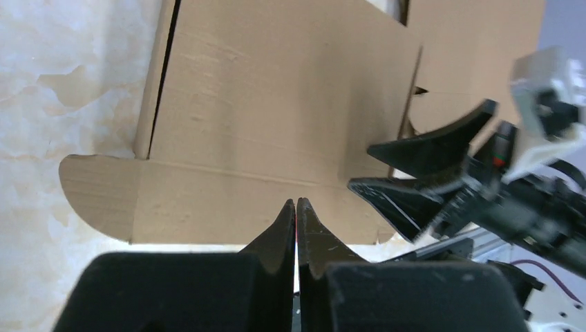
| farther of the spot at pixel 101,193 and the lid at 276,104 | lid at 276,104 |
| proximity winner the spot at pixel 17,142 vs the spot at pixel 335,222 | spot at pixel 17,142 |
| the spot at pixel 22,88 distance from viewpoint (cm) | 20.9 |
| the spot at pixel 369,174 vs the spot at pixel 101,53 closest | spot at pixel 101,53 |
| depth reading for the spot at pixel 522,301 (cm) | 41.9 |
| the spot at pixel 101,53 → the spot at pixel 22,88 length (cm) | 5.7 |
